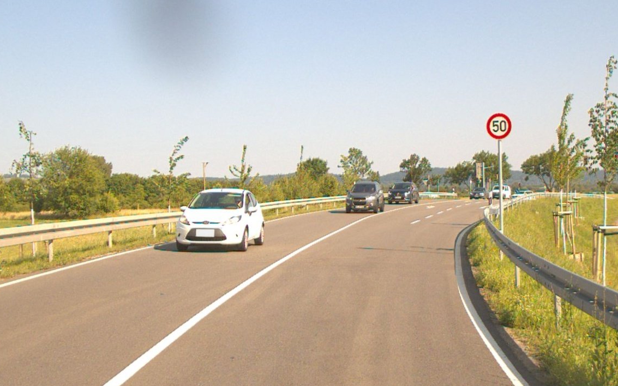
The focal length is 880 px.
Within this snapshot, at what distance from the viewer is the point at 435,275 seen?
1566 cm

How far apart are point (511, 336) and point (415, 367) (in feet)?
7.03

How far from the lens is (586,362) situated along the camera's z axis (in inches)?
286

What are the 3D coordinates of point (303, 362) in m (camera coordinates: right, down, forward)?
(-0.05, 1.42, 7.72)

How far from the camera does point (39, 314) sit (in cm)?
1047

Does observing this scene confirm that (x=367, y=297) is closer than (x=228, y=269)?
Yes

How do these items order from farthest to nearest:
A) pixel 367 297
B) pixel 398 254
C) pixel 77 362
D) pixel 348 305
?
pixel 398 254
pixel 367 297
pixel 348 305
pixel 77 362

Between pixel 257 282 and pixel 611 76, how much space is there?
10.3 meters

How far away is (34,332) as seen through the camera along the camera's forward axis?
9234 millimetres

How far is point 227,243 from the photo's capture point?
70.8ft

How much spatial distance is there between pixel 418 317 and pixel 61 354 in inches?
172

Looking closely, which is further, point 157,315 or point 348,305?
point 348,305

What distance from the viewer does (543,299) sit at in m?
11.4

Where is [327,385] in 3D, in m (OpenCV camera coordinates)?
(0.15, 1.43, 6.88)

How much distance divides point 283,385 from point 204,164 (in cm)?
4011

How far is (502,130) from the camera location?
20.2m

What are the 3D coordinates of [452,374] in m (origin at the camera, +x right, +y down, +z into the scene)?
(1.21, 1.47, 7.41)

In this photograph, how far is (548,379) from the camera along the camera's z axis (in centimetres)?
730

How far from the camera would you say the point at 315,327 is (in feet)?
31.7

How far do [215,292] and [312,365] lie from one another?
5.24 meters

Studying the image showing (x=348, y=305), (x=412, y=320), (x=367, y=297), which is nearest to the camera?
(x=412, y=320)

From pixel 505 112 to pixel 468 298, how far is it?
28.1 feet

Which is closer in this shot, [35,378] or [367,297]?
[35,378]
